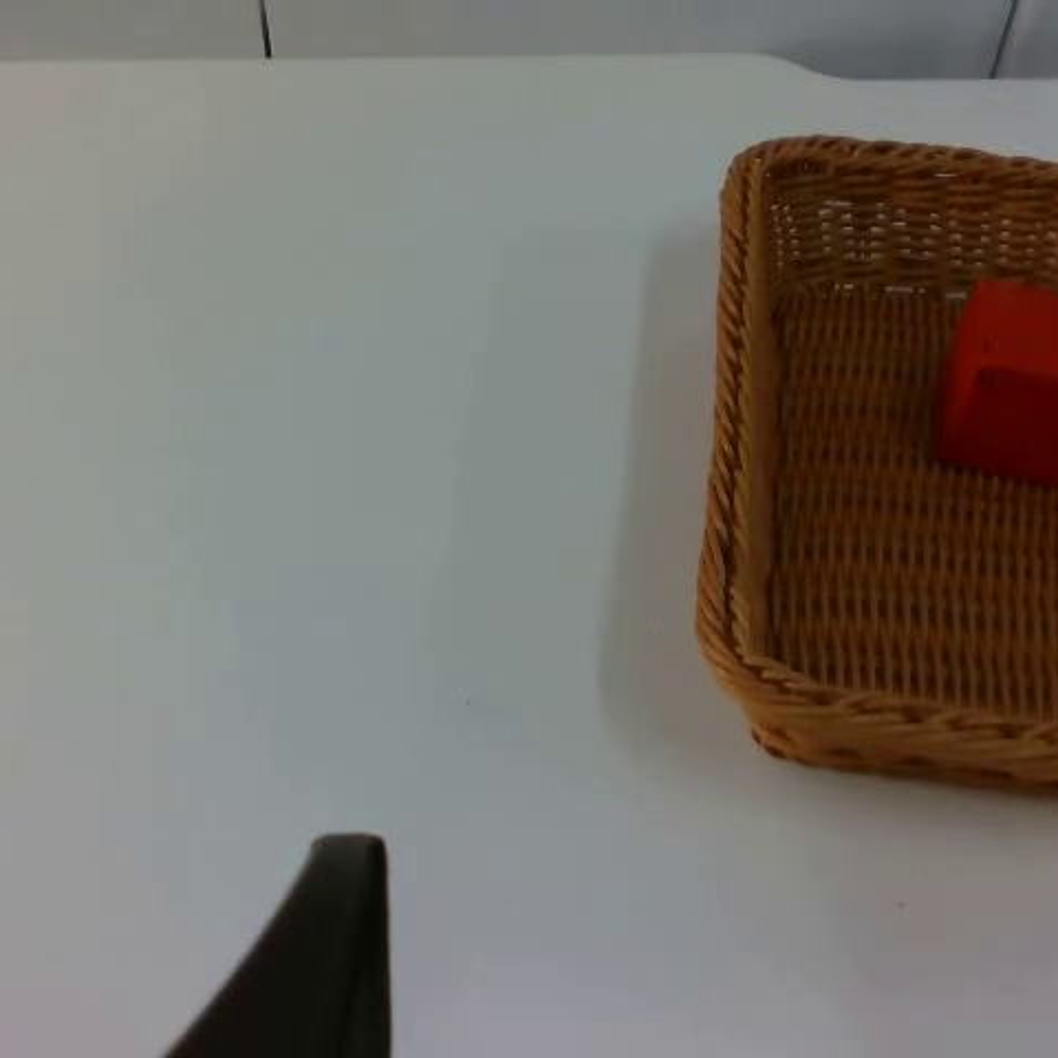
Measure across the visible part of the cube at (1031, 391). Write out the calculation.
True size ≈ 7.0 cm
Opposite edges: (1010, 477), (1056, 293)
Size in the image = √((1056 - 1010)² + (477 - 293)²) = 190 px
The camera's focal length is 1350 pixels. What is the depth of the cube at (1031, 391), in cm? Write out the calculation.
Distance = focal length × true size / size in the image = 1350 × 7.0 / 190 = 49.7 cm
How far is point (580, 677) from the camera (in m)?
0.481
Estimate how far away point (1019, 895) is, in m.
0.426
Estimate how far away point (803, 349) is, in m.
0.574
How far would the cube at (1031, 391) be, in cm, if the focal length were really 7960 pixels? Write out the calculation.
Distance = focal length × true size / size in the image = 7960 × 7.0 / 190 = 293.3 cm
